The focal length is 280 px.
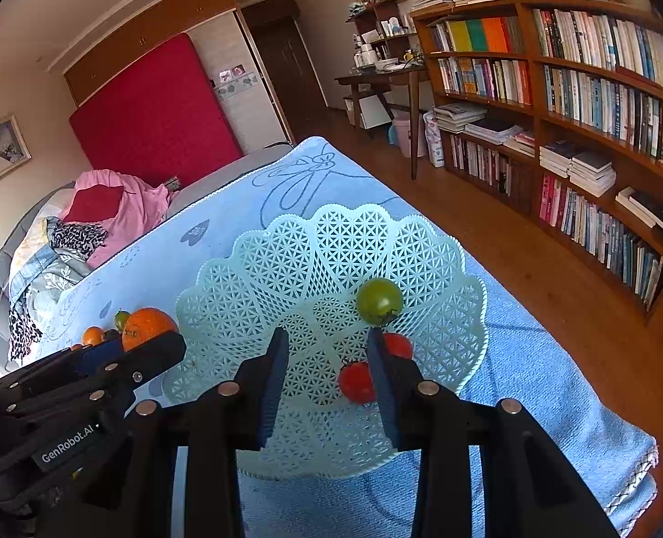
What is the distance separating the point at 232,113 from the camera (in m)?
2.825

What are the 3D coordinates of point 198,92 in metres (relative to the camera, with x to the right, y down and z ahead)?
(-1.419, -1.903, 2.326)

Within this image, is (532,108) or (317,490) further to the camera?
(532,108)

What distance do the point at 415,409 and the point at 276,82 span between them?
18.754 ft

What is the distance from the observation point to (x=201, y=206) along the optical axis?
528 millimetres

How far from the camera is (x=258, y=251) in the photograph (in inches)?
9.84

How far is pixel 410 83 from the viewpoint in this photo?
141.5 cm

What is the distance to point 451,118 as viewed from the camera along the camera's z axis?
138.0 cm

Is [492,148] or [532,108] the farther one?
[492,148]

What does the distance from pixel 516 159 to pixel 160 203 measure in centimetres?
240.0

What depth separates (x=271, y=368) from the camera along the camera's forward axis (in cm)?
9.1

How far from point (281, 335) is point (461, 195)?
1697mm

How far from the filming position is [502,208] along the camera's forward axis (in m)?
1.339

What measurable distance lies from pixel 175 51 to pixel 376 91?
2243 mm

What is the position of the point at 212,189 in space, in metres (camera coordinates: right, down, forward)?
(-0.828, -0.557, 1.780)

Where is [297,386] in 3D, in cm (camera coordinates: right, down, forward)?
(-2.4, 8.4, 18.6)

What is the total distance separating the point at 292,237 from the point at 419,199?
1535 millimetres

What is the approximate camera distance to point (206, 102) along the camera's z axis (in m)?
2.417

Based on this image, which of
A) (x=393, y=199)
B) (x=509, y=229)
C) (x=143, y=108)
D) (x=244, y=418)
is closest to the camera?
(x=244, y=418)

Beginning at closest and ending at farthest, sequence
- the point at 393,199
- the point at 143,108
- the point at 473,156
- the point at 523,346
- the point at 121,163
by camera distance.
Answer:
the point at 523,346 → the point at 393,199 → the point at 473,156 → the point at 143,108 → the point at 121,163

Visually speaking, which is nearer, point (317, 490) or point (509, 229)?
point (317, 490)

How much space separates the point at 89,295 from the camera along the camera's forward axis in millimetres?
425

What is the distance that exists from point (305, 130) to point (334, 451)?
4404mm
